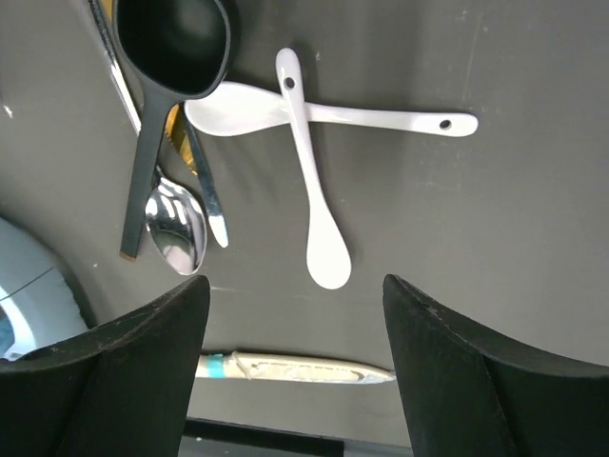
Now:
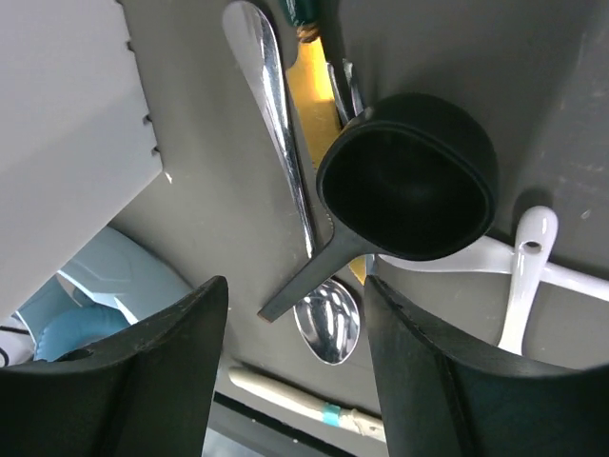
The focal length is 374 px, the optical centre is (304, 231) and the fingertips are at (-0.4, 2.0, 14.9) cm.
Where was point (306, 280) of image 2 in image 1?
[144, 170]
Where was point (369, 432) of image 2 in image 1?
[254, 372]
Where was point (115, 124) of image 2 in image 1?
out of view
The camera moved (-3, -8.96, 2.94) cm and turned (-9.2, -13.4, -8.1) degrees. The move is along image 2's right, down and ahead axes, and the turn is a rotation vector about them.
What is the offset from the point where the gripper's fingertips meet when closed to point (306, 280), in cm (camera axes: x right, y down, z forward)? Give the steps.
Same point in image 1: (144, 170)
Lens distortion: small
Without the rotation = (144, 170) rotated by (9.2, 13.4, 8.1) degrees = (249, 97)
Parallax in y = 97 - 280 = -183 px
Pixels from centre = 97 - 231 = -134 px
Depth = (focal length · move down - pixels from centre · move ahead) / parallax = (374 · (-8.96) - (-134) · 2.94) / (-183) = (-3351.04 - (-393.96)) / (-183) = -2957.08 / (-183) = 16.2 cm
Right of the camera = (x - centre x) · depth / focal length = (306 - 304) · 16.2 / 374 = 0.1 cm
Down from the camera = (y - centre y) · depth / focal length = (280 - 231) · 16.2 / 374 = 2.1 cm
From the fingertips = (right, down, depth) - fingertips = (0.1, 2.1, 16.2) - (-0.4, 2.0, 14.9) = (0.5, 0.1, 1.3) cm
Between the fingers? maybe
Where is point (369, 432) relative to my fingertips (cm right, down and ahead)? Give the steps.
Same point in image 1: (254, 372)
Lens distortion: small
Without the rotation = (254, 372) rotated by (9.2, 13.4, 8.1) degrees = (328, 304)
Parallax in y = 304 - 432 = -128 px
Pixels from centre = 304 - 231 = 73 px
Depth = (focal length · move down - pixels from centre · move ahead) / parallax = (374 · (-8.96) - 73 · 2.94) / (-128) = (-3351.04 - 214.62) / (-128) = -3565.66 / (-128) = 27.9 cm
Right of the camera ≈ 4.9 cm
Down from the camera ≈ 15.2 cm
From the fingertips = (right, down, depth) - fingertips = (4.9, 15.2, 27.9) - (-0.4, 2.0, 14.9) = (5.3, 13.2, 13.0) cm
Between the fingers? no
